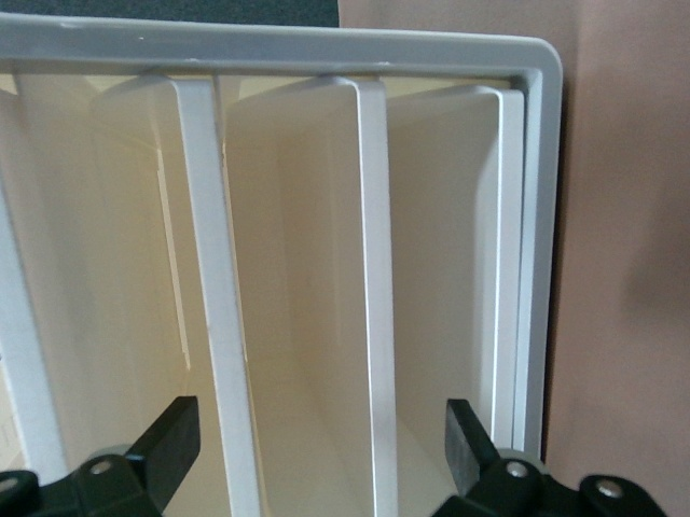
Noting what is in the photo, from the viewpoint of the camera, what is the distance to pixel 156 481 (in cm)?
11.7

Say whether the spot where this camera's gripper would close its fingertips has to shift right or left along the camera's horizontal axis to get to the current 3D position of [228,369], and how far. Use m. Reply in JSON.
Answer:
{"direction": "left", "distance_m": 0.037}

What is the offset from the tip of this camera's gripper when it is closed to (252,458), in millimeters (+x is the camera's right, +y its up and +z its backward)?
(-30, -20, -10)

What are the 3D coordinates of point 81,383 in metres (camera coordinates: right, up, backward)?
(-0.108, -0.049, -0.168)

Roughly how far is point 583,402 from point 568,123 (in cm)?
12.8

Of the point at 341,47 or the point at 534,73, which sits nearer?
the point at 341,47

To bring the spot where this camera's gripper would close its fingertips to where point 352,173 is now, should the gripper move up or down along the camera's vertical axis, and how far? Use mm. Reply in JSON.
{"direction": "up", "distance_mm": 102}

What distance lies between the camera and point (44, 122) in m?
0.163

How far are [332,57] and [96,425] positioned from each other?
0.592ft

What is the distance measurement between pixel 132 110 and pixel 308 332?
0.272 metres

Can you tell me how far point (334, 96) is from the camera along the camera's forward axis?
0.585 feet

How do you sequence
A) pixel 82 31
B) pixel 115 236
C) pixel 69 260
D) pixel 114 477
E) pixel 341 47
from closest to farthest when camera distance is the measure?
pixel 114 477, pixel 82 31, pixel 341 47, pixel 69 260, pixel 115 236

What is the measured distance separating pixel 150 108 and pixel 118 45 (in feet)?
0.215

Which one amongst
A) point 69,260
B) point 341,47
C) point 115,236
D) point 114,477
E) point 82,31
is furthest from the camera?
point 115,236

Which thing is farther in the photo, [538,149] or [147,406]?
[147,406]

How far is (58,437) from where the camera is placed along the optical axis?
145 mm

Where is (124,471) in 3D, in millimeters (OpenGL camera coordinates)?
(-56, -52, -103)

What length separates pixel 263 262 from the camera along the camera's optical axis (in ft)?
1.664

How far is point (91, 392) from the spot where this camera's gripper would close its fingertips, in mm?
101

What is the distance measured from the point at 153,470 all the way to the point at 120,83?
0.134 meters

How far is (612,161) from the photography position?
16.8cm

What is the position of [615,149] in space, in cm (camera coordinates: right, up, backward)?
(10.7, 4.6, -16.6)

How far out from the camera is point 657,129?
149 mm

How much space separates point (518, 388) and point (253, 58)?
0.193 metres

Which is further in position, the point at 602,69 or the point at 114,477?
the point at 602,69

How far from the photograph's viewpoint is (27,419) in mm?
140

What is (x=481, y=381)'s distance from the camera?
0.746 ft
